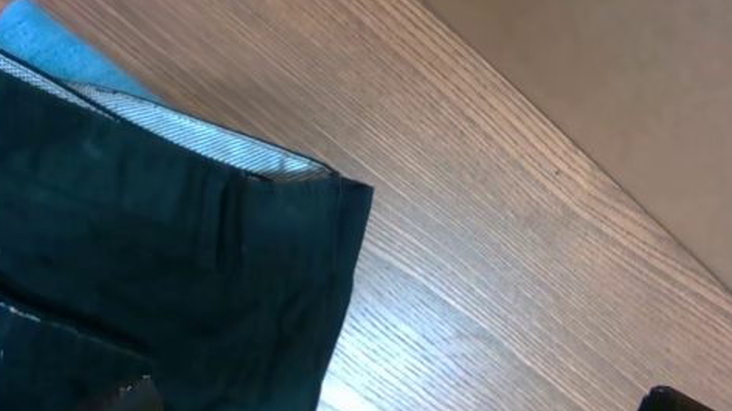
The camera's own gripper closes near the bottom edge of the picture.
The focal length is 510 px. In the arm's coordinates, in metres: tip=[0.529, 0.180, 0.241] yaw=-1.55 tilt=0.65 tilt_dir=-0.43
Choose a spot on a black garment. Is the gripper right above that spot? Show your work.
Black garment: pixel (118, 258)
Spot straight below the gripper: (295, 329)
Offset right in the image ≈ -0.084 m
Offset up in the image ≈ 0.034 m
Image right, in the arm's axes = (cos(yaw), sin(yaw)) = (cos(-1.55), sin(-1.55)) = (0.021, -1.000)
Image up, in the arm's axes = (-sin(yaw), cos(yaw)) = (1.000, 0.021)
Move = offset right × image right + offset up × image up = -0.084 × (0.021, -1.000) + 0.034 × (1.000, 0.021) = (0.032, 0.085) m
Goal = tip + move = (0.529, 0.180) + (0.032, 0.085) = (0.561, 0.265) m
Length of the move = √(0.032² + 0.085²) = 0.091 m
Lined up (within 0.02 m)? 0.091 ≥ 0.02, so no
